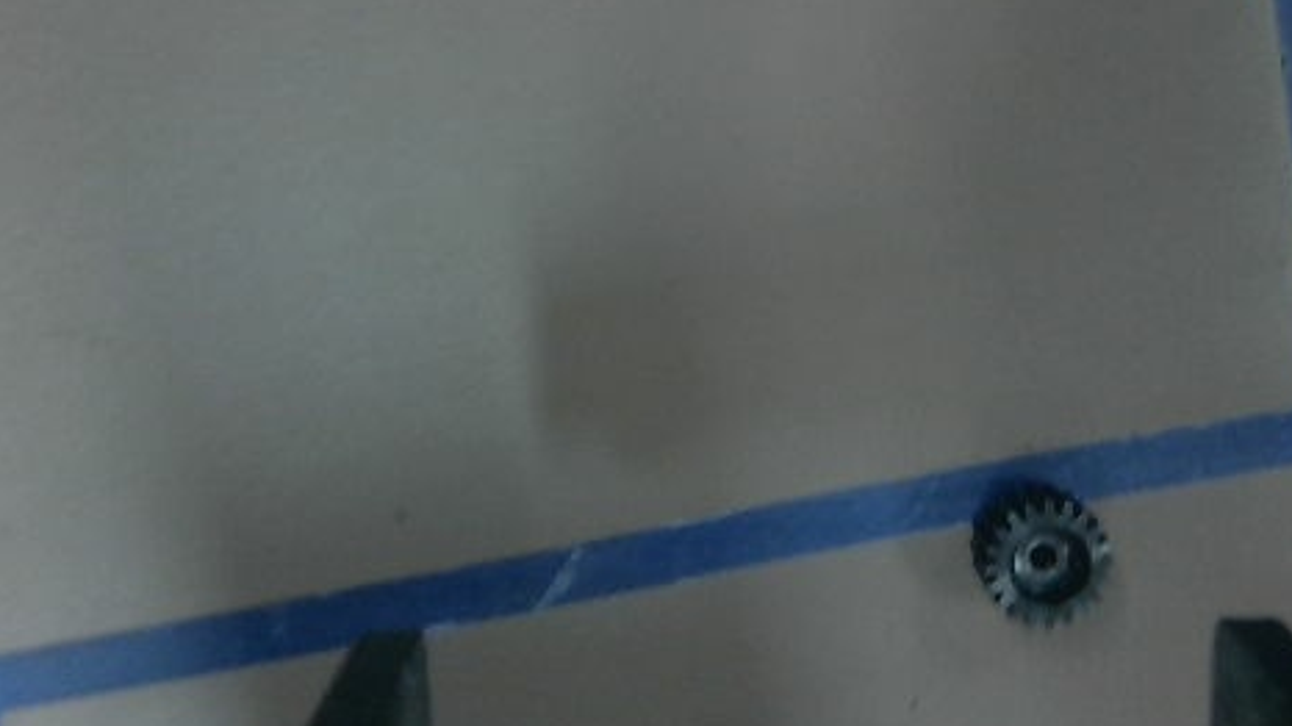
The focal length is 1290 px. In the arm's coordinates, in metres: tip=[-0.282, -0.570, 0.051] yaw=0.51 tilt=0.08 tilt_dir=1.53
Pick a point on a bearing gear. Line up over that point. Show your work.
Bearing gear: pixel (1041, 547)
Going straight down, the gripper lands at: (772, 513)
Error right in the image ≈ 0.045 m
Error up in the image ≈ -0.006 m
Image right, in the arm's axes = (cos(yaw), sin(yaw)) = (cos(0.51), sin(0.51)) = (0.873, 0.488)
Image up, in the arm's axes = (-sin(yaw), cos(yaw)) = (-0.488, 0.873)
Move = error right × image right + error up × image up = 0.045 × (0.873, 0.488) + (-0.006) × (-0.488, 0.873) = (0.042, 0.017) m
Goal = tip + move = (-0.282, -0.570) + (0.042, 0.017) = (-0.240, -0.553) m
Length of the move = √(0.042² + 0.017²) = 0.045 m
Lined up to begin with (within 0.02 m)? 0.045 ≥ 0.02, so no
